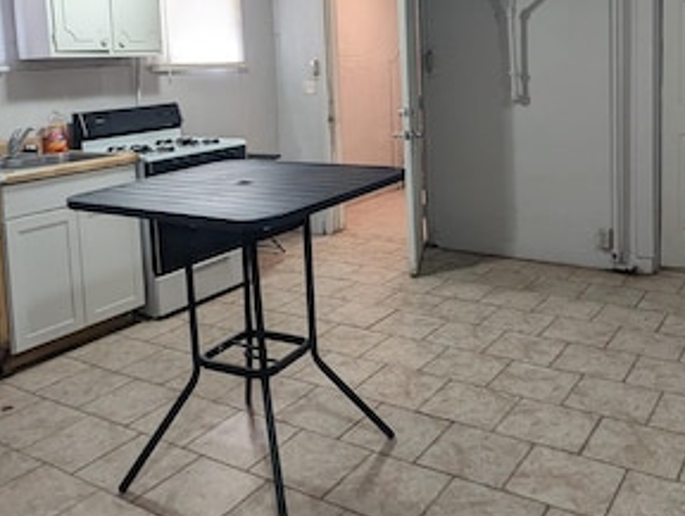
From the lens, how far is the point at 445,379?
10.5 feet

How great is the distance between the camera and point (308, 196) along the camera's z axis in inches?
91.1

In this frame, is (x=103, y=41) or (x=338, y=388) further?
(x=103, y=41)

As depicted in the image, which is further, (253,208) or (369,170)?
(369,170)

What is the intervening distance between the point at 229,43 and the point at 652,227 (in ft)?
10.3

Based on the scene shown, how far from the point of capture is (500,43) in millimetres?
4488

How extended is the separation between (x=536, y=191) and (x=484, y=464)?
2.46 meters

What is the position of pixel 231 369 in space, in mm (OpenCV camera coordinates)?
(-358, 344, 2493)

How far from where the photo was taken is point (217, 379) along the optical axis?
335 cm

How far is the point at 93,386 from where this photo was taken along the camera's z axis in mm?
3327

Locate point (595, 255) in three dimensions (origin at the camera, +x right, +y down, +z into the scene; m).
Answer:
(1.56, -0.04, 4.52)

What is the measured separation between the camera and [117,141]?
4.35 metres

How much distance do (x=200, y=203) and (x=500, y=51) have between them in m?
2.89

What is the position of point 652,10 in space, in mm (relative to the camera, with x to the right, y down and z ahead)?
(1799, -1436, 4015)

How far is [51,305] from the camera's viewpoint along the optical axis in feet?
11.7

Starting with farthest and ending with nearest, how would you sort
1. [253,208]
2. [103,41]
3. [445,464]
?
1. [103,41]
2. [445,464]
3. [253,208]

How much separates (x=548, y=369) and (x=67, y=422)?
197 cm

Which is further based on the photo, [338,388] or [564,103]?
[564,103]

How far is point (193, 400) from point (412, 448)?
971 millimetres

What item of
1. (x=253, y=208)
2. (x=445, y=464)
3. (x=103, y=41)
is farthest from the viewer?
(x=103, y=41)

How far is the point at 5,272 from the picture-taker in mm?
3364

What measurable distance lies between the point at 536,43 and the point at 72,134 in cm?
282

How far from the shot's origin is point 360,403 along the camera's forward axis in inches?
110
